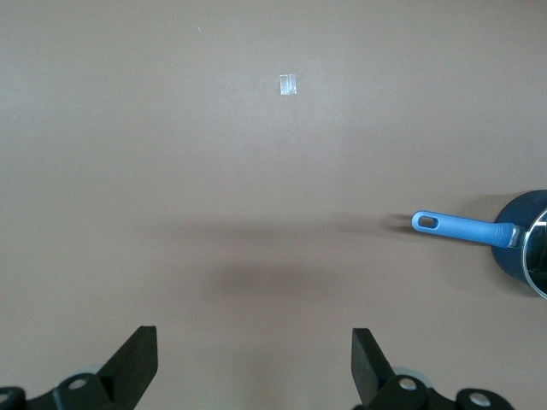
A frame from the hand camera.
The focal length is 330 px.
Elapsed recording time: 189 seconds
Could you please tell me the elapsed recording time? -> The elapsed recording time is 189 seconds.
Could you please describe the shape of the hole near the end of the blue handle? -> The hole is an elongated oval.
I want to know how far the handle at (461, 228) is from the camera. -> 17.8 inches or so.
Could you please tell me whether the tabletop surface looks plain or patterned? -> Plain, with soft shadows
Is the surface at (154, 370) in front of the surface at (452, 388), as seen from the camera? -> Yep.
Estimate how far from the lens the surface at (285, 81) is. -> It's roughly 20.3 inches from the lens.
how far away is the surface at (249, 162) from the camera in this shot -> Around 21.1 inches.
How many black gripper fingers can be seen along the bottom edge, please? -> Two
